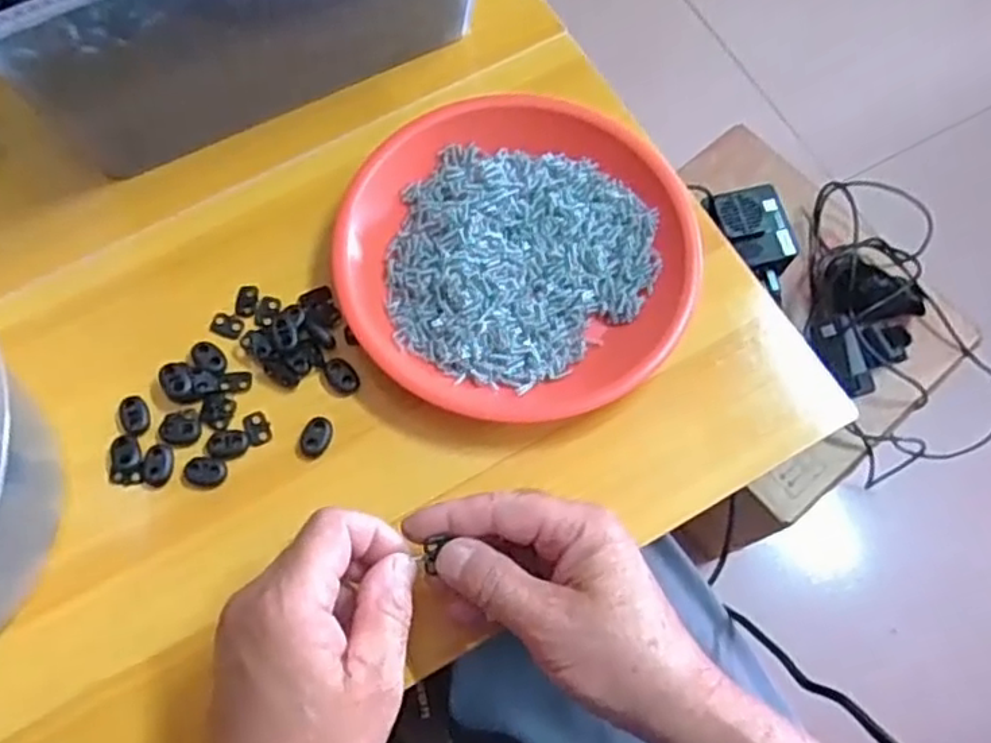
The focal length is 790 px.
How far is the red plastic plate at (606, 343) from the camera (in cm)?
44.4
